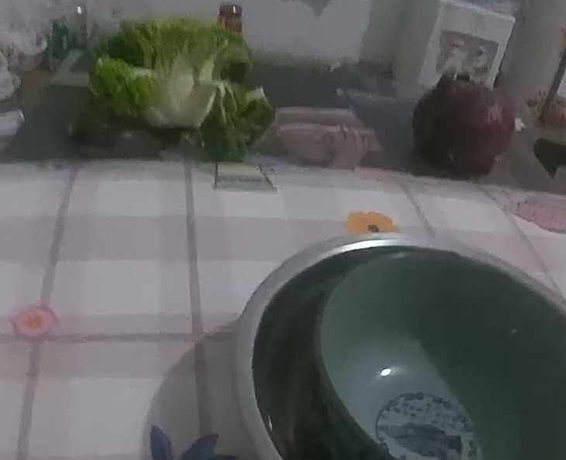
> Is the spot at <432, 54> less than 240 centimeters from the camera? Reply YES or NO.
YES
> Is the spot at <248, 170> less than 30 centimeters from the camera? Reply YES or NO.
NO
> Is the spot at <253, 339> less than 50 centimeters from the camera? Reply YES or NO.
YES
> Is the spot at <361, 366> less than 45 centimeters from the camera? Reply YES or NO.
YES
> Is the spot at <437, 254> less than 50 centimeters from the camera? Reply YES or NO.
YES
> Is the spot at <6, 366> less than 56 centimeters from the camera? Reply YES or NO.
YES
